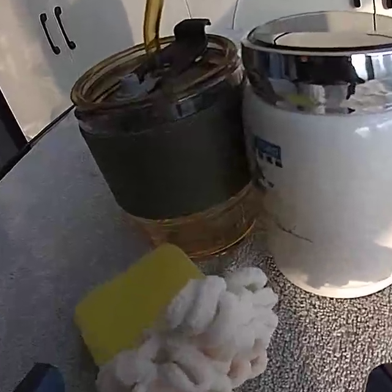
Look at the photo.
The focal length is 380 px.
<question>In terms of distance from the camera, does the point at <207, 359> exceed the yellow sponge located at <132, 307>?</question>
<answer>Nope.</answer>
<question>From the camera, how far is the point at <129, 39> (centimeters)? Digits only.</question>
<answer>86.0</answer>
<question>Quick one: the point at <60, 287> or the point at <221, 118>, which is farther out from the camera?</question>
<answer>point at <60, 287></answer>
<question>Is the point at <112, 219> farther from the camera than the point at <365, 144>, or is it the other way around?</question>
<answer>point at <112, 219></answer>
